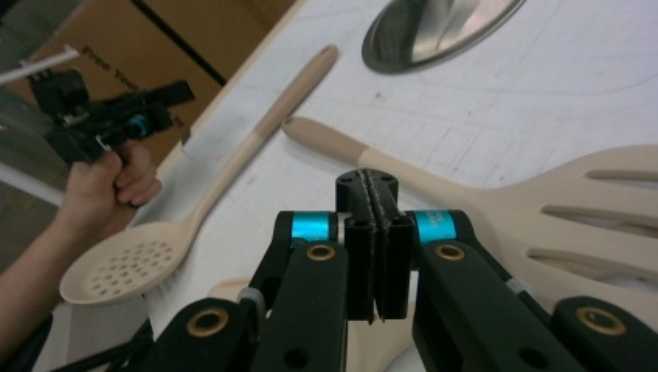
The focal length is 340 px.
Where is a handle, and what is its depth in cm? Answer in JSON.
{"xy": [309, 76], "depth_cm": 32.8}
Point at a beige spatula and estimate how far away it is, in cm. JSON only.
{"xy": [565, 225], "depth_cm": 11.3}
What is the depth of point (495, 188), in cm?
16.3
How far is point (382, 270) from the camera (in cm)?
7.9
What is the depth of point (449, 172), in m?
0.184
